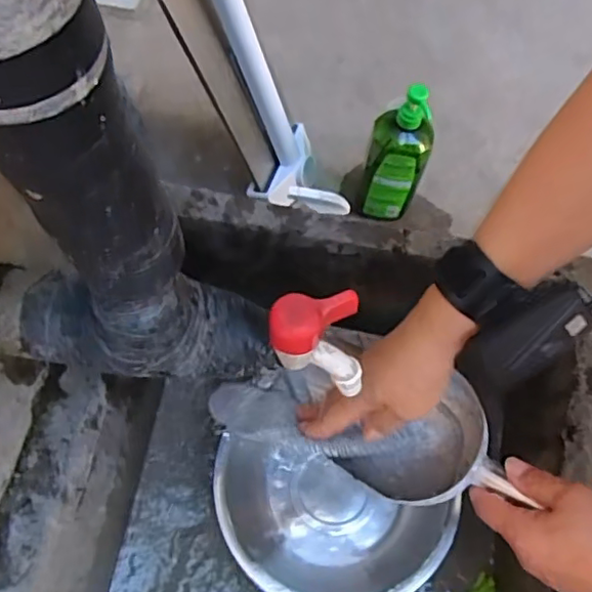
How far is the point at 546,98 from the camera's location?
134.2 centimetres

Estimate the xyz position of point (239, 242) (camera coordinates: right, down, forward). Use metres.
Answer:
(-0.057, -0.054, 0.613)

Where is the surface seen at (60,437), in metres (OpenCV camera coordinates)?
(-0.186, 0.112, 0.484)

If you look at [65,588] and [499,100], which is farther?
[499,100]

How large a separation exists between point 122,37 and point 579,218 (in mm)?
1061

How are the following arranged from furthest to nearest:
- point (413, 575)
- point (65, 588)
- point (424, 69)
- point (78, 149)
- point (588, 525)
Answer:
point (424, 69) → point (413, 575) → point (65, 588) → point (588, 525) → point (78, 149)

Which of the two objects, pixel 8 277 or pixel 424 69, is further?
pixel 424 69

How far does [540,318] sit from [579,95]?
0.12 m

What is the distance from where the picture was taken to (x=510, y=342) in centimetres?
36.1

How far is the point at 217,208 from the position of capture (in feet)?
1.92

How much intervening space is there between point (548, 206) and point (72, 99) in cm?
26.6

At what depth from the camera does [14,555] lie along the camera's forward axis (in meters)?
0.45

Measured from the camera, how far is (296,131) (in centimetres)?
106.5

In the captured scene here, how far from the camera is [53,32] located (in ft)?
0.54

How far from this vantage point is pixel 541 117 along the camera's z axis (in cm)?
133.9

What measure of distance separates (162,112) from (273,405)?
2.562ft

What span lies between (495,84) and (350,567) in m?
1.07

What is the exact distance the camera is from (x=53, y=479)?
18.52 inches

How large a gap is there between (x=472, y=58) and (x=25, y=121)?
1315mm

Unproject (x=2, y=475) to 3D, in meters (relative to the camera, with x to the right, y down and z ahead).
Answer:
(-0.217, 0.133, 0.454)

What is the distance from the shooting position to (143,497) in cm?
66.8

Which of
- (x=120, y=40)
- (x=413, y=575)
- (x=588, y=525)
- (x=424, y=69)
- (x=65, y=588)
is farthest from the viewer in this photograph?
(x=424, y=69)

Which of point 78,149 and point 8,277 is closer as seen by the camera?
point 78,149
